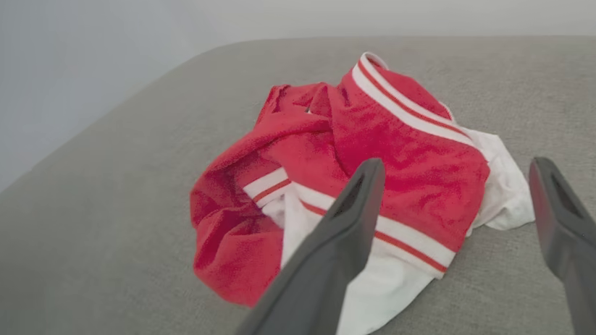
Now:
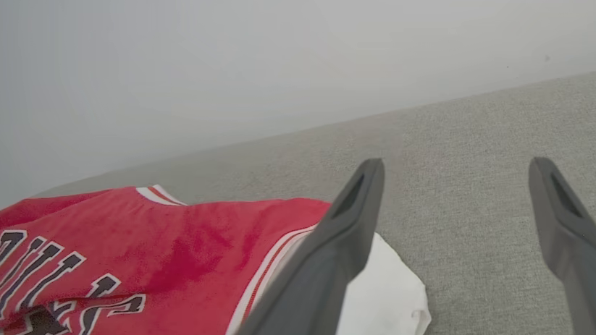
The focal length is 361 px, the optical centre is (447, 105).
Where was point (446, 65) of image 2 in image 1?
out of view
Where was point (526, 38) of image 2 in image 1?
out of view
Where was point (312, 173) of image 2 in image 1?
[506, 74]
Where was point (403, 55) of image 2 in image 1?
out of view
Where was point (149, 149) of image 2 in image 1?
[329, 26]
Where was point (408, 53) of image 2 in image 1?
out of view
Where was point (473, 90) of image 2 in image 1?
out of view
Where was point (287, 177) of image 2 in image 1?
[480, 72]
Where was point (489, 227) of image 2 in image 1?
out of view
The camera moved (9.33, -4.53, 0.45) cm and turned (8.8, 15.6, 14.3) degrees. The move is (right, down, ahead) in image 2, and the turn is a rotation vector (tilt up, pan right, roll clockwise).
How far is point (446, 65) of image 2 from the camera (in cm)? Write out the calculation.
In image 1: out of view, so can't triangulate
Depth by eye: about 59.1 cm
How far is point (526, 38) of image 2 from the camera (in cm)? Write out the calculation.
In image 1: out of view, so can't triangulate
Depth by eye: about 57.8 cm
